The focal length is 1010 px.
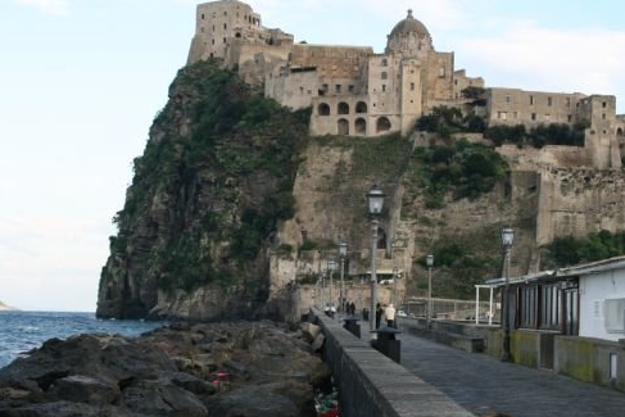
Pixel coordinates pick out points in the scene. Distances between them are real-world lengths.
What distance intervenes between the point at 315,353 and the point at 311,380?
26.2 feet

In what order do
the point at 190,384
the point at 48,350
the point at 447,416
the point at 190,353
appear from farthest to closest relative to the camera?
the point at 190,353 → the point at 48,350 → the point at 190,384 → the point at 447,416

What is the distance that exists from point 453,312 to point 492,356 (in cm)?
3207

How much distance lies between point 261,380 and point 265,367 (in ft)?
7.75

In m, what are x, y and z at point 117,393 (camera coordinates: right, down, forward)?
(-2.75, 2.60, 14.24)

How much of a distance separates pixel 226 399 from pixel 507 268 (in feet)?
43.3

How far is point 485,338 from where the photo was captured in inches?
1123

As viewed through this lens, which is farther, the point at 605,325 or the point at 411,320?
the point at 411,320

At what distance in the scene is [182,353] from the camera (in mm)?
27046

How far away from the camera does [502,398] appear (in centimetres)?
1434

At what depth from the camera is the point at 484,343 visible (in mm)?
28525

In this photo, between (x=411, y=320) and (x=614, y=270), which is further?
(x=411, y=320)

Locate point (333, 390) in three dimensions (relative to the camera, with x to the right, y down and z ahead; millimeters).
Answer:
(434, 3853, 21295)

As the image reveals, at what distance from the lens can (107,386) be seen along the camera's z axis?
14.3 meters

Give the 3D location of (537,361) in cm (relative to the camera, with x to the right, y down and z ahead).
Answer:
(478, 325, 2138)

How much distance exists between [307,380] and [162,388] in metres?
7.01

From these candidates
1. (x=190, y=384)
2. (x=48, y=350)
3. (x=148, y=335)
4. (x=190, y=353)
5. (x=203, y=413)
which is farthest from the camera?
(x=148, y=335)

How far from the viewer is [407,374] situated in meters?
11.0

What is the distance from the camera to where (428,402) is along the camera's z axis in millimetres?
7986

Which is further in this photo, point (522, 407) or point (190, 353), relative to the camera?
point (190, 353)

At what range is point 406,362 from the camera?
887 inches

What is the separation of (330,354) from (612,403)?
1068cm

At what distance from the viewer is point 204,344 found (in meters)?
33.9
